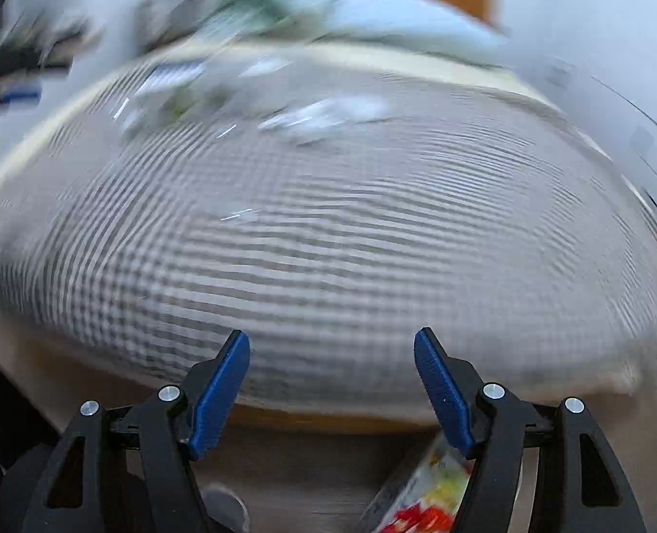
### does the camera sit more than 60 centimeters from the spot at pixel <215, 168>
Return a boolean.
false

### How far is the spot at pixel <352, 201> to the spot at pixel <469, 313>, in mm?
154

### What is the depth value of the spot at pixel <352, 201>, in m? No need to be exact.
0.29

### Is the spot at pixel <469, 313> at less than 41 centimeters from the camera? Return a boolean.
true

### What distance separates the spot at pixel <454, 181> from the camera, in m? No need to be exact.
0.34

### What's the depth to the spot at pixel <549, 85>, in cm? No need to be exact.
128

